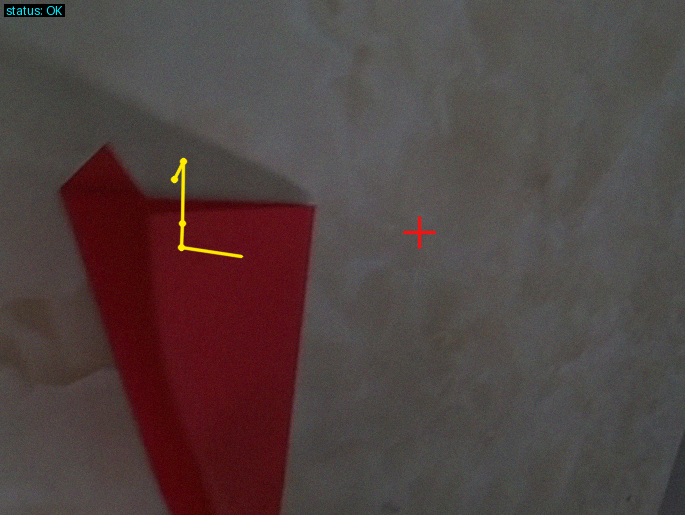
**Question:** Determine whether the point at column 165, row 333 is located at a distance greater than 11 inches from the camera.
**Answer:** No.

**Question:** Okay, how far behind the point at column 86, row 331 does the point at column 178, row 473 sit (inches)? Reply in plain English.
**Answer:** The point at column 178, row 473 is 1.0 inches farther back.

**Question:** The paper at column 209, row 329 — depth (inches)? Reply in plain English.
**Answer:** The camera is 7.3 inches from the paper at column 209, row 329.

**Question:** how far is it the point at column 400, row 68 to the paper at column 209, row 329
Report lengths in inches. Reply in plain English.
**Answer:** Somewhere around 4.1 inches.

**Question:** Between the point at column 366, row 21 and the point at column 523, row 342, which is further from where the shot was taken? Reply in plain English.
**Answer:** Probably the point at column 523, row 342.

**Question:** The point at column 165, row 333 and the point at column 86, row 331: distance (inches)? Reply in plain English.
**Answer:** It comes to 0.8 inches.

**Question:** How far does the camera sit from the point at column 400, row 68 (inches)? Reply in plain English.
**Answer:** 9.1 inches, roughly.

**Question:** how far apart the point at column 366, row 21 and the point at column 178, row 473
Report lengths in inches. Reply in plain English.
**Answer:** About 5.4 inches apart.

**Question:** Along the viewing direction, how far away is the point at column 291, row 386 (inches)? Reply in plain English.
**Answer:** It's about 8.5 inches away.

